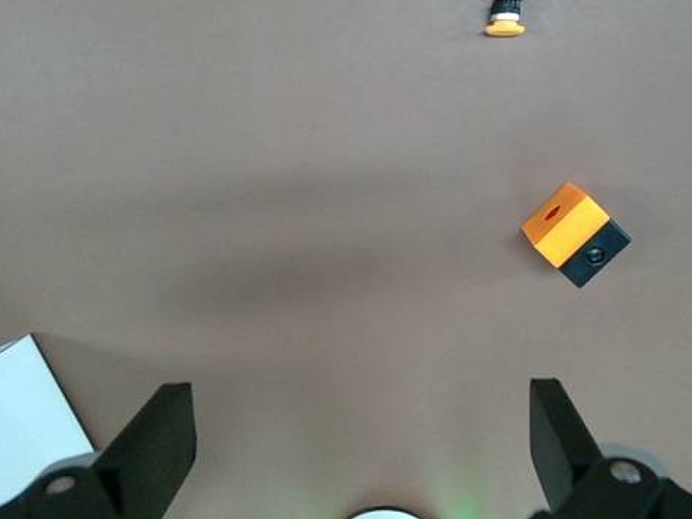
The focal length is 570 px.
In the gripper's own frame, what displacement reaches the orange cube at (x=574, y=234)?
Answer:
right by 18.3cm; down by 3.5cm; forward by 38.5cm
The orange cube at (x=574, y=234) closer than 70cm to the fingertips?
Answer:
yes
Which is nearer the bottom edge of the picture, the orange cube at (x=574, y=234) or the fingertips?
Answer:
the fingertips
